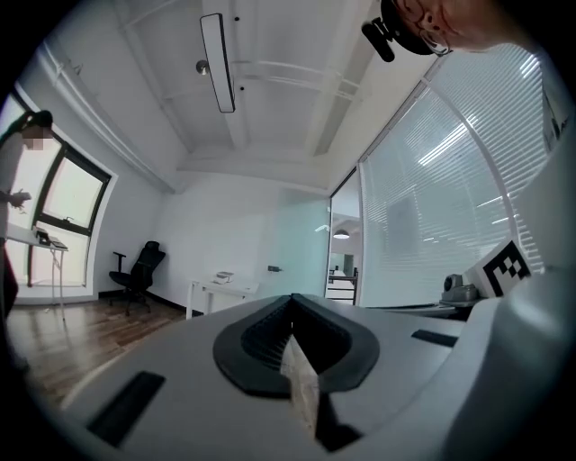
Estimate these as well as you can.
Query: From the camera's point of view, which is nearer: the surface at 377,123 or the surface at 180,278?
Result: surface at 377,123
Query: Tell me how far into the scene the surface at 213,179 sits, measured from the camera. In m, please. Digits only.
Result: 2.24
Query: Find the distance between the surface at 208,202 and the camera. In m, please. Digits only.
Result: 2.15
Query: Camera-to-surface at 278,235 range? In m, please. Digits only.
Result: 2.13
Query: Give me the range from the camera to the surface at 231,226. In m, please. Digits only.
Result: 2.10
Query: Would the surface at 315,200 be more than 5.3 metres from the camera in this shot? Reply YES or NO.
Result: NO
